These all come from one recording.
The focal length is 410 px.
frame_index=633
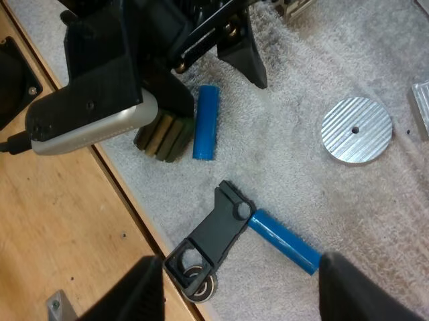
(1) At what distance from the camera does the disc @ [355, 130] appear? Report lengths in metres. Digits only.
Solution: 0.303
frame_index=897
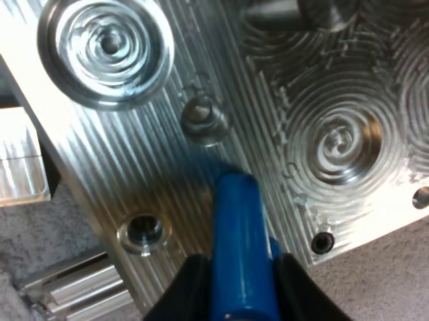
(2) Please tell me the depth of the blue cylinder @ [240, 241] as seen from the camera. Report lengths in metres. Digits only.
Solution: 0.105
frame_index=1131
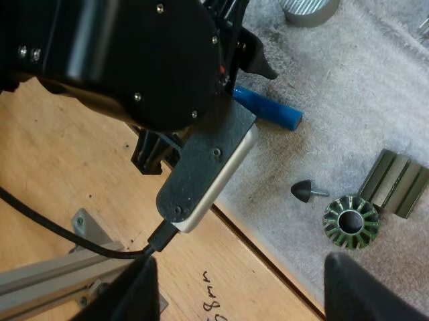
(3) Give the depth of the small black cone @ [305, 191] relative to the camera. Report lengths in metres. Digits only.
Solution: 0.340
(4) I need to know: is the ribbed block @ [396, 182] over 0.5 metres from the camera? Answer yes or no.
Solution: No
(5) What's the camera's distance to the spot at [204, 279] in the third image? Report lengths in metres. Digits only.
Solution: 0.389
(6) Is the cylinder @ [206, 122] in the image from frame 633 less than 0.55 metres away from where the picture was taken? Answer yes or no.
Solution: Yes
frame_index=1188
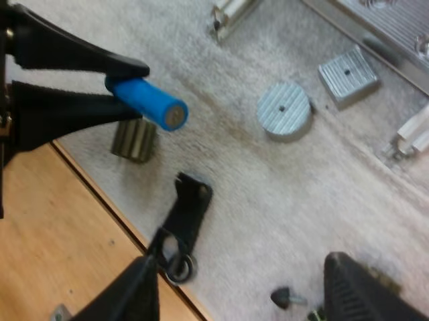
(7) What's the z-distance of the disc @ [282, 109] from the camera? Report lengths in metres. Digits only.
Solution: 0.376
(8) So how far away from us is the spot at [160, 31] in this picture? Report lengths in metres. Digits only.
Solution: 0.470
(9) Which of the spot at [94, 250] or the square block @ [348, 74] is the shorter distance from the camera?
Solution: square block @ [348, 74]
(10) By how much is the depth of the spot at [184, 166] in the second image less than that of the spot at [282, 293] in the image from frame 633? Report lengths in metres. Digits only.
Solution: 0.190
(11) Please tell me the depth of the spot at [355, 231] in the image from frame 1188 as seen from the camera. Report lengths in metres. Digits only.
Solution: 0.361
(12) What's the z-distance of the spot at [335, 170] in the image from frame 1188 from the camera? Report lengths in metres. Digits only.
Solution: 0.377
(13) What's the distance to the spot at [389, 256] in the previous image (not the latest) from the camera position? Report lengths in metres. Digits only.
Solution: 0.329
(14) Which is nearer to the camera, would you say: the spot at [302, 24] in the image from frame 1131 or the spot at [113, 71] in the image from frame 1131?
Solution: spot at [113, 71] in the image from frame 1131
